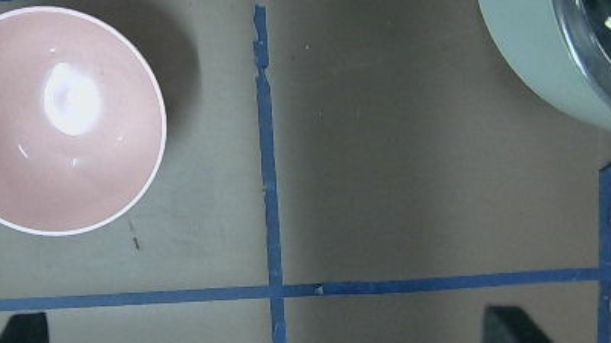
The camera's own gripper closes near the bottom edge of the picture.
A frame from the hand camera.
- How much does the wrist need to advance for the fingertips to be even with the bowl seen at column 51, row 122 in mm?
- 353 millimetres
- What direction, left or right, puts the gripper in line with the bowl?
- left
